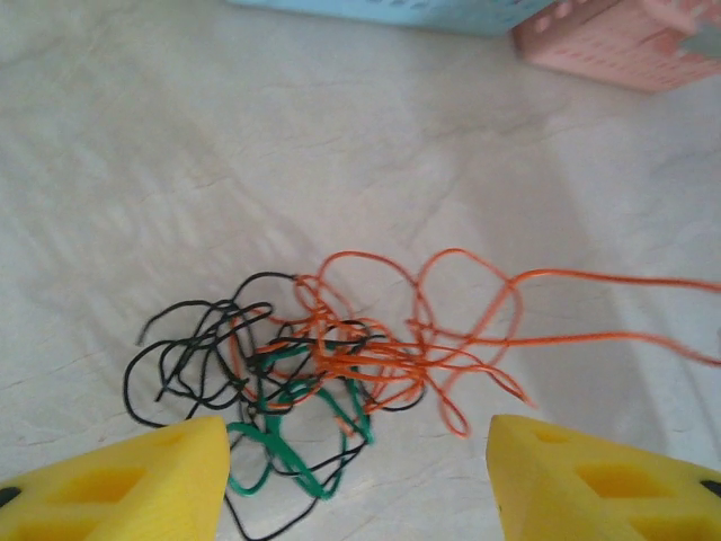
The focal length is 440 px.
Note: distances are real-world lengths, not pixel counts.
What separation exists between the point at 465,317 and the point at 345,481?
4.50 inches

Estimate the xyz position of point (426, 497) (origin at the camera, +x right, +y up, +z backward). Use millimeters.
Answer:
(39, -122, -237)

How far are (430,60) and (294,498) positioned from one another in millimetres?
254

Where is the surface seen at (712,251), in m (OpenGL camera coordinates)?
(0.351, 0.020, -0.429)

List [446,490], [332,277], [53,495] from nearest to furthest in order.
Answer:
1. [53,495]
2. [332,277]
3. [446,490]

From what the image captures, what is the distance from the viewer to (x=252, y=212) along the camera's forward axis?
0.674 ft

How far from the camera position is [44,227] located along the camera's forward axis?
165 mm

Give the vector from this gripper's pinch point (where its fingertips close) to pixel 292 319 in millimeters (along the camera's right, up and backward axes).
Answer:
(-30, 13, -117)

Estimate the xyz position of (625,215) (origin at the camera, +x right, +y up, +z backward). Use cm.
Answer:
(22.3, 4.6, -36.0)

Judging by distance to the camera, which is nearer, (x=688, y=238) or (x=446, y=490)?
(x=446, y=490)

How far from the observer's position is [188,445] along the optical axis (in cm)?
7.6

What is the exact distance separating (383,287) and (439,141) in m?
0.099

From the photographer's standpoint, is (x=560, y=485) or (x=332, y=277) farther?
(x=332, y=277)

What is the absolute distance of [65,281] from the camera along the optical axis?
0.167 meters

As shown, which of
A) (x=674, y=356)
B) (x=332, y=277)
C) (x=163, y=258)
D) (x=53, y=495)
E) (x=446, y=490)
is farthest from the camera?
(x=674, y=356)

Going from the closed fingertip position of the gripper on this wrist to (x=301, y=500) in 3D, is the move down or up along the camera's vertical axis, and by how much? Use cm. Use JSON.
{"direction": "down", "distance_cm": 7.0}

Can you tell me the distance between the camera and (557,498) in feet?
0.211

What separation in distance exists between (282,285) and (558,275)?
0.667ft

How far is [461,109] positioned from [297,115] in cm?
11.4

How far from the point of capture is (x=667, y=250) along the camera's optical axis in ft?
1.271

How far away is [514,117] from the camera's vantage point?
302mm

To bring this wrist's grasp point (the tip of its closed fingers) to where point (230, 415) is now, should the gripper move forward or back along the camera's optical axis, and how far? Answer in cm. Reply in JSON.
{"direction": "forward", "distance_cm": 9.9}

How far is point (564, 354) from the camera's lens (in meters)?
0.305

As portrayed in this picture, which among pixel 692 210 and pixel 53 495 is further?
pixel 692 210

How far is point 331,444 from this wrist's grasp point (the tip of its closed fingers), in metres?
0.131

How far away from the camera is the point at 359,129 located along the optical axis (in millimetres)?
239

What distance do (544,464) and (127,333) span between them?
0.528 feet
